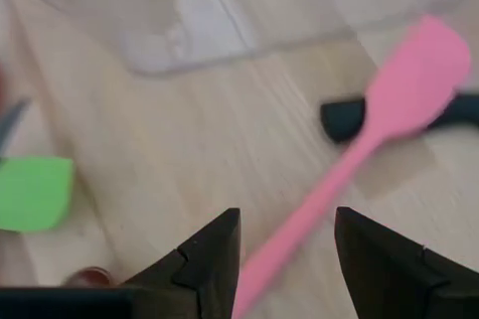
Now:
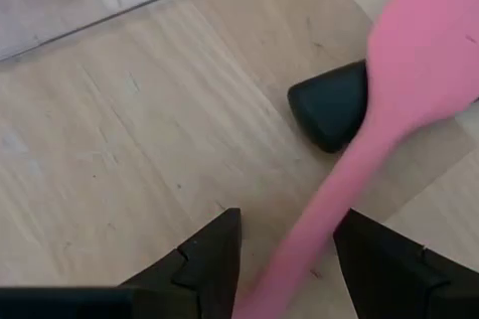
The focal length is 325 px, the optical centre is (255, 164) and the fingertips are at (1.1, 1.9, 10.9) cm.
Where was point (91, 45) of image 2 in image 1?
[217, 72]
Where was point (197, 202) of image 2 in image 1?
[268, 171]
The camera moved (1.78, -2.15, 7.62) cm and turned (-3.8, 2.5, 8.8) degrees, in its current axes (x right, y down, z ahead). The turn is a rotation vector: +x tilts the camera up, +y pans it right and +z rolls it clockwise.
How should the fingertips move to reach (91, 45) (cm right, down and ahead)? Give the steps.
Match in image 1: (217, 72)
Lens distortion: small
With the camera's turn undone = (217, 72) rotated by (3.8, -2.5, -8.8) degrees = (186, 56)
Shift in x = 186 - 91 = 95 px
Pixels from centre = 186 - 255 = -69 px
Depth = (focal length * move right - pixels from centre * move ahead) / shift = (325 * 1.78 - (-69) * 7.62) / 95 = (578.5 - (-525.78)) / 95 = 1104.28 / 95 = 11.6 cm
Right of the camera = (x - centre x) * depth / focal length = (91 - 255) * 11.6 / 325 = -5.9 cm
Down from the camera = (y - centre y) * depth / focal length = (45 - 164) * 11.6 / 325 = -4.2 cm
From the fingertips = (right, down, depth) - fingertips = (-5.9, -4.2, 11.6) - (1.1, 1.9, 10.9) = (-7.0, -6.1, 0.7) cm
Between the fingers? no
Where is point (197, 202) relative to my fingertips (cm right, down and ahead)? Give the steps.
Match in image 1: (268, 171)
Lens distortion: small
With the camera's turn undone = (268, 171) rotated by (3.8, -2.5, -8.8) degrees = (253, 149)
Shift in x = 253 - 197 = 56 px
Pixels from centre = 253 - 255 = -2 px
Depth = (focal length * move right - pixels from centre * move ahead) / shift = (325 * 1.78 - (-2) * 7.62) / 56 = (578.5 - (-15.24)) / 56 = 593.74 / 56 = 10.6 cm
Right of the camera = (x - centre x) * depth / focal length = (197 - 255) * 10.6 / 325 = -1.9 cm
Down from the camera = (y - centre y) * depth / focal length = (202 - 164) * 10.6 / 325 = 1.2 cm
From the fingertips = (right, down, depth) - fingertips = (-1.9, 1.2, 10.6) - (1.1, 1.9, 10.9) = (-3.0, -0.7, -0.3) cm
Between the fingers? maybe
